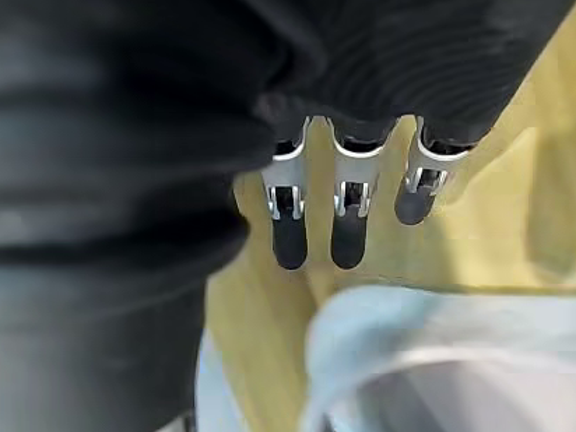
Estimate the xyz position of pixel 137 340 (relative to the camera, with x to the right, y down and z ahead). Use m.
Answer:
(-0.018, 0.015, 0.051)

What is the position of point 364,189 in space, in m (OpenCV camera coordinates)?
(0.024, -0.008, 0.136)

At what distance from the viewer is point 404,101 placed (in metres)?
0.074

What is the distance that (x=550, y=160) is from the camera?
0.116 meters

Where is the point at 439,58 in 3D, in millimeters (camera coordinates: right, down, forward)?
(22, -23, 64)

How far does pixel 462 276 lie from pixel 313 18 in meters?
0.132

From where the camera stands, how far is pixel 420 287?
0.607 ft

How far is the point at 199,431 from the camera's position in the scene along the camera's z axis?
0.250 m

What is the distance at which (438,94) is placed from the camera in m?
0.073

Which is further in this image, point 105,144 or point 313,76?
point 313,76

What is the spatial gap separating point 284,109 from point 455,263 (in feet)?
0.370

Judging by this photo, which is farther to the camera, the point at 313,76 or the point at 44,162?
the point at 313,76

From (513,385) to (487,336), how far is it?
18mm

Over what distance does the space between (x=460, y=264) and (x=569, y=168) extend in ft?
0.183

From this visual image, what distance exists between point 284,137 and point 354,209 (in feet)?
0.178

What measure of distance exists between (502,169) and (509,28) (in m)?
0.081

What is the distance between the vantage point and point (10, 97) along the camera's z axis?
0.130ft

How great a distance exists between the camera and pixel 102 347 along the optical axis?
49 millimetres

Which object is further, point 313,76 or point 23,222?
point 313,76

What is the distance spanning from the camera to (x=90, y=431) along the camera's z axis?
0.050 metres

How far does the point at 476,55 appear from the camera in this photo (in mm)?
64
